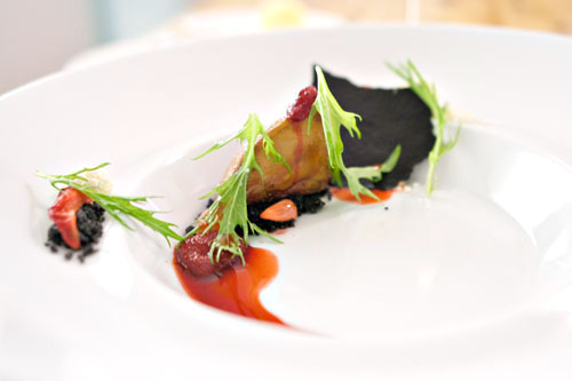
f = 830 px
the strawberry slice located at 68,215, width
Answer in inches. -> approx. 0.5 in
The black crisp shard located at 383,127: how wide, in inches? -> approx. 2.1 in
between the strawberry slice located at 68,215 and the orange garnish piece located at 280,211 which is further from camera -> the orange garnish piece
